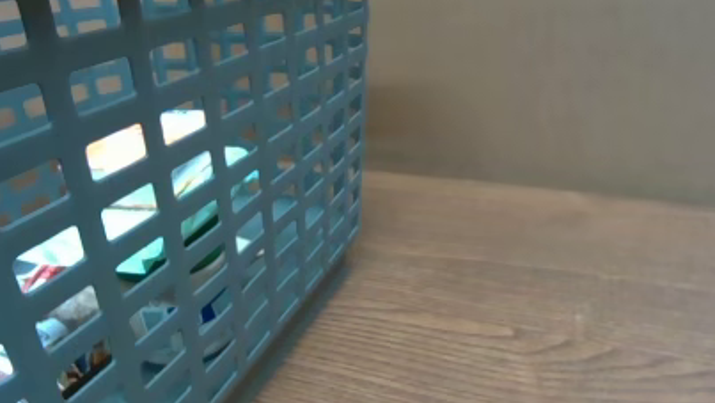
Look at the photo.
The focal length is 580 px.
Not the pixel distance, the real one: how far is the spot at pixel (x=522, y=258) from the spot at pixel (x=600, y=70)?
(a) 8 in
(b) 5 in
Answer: a
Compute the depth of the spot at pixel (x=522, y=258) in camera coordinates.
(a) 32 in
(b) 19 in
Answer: b
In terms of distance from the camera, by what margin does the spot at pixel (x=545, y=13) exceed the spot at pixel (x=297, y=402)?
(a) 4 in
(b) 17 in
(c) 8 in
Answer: c
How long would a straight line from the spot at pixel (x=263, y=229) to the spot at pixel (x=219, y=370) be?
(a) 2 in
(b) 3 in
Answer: b
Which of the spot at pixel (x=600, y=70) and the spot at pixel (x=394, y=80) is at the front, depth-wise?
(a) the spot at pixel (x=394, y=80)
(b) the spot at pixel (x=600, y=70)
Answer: b
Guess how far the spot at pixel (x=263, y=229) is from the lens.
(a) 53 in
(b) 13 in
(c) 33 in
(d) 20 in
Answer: b
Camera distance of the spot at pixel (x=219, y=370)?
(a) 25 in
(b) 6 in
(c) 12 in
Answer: c
